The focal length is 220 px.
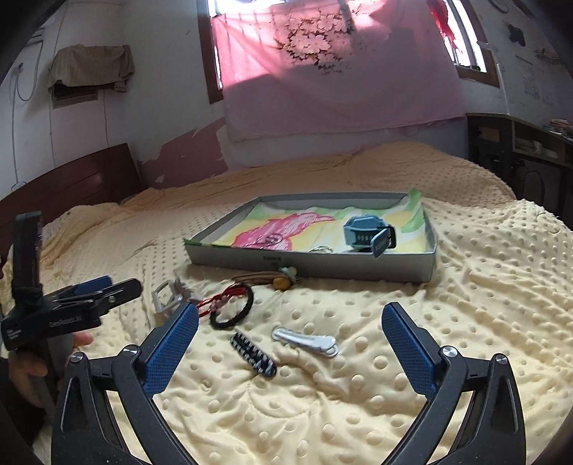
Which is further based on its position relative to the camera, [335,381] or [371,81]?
[371,81]

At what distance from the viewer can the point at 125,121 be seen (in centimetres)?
126.7

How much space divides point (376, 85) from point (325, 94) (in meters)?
0.272

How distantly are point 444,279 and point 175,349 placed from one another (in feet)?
0.797

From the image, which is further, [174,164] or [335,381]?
[174,164]

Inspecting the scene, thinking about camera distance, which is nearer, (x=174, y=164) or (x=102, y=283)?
(x=102, y=283)

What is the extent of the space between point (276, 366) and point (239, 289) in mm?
104

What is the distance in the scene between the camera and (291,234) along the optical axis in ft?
1.200

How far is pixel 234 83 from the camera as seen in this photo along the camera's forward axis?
39.71 inches

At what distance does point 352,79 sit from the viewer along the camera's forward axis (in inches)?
33.48

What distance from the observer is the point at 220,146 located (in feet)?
4.063

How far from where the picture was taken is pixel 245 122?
1111mm

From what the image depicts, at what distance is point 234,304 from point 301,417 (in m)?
0.136

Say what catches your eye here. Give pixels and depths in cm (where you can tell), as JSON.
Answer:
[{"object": "tray", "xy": [311, 264], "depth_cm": 23.5}, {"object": "silver clip", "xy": [304, 341], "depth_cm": 15.9}, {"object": "window", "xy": [250, 11]}]

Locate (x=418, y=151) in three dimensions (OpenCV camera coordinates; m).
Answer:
(0.499, -0.346, 0.690)

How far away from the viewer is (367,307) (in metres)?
0.173

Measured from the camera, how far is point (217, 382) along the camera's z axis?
0.454ft

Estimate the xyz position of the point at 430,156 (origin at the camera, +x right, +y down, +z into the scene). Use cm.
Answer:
(50.4, -30.2, 62.2)
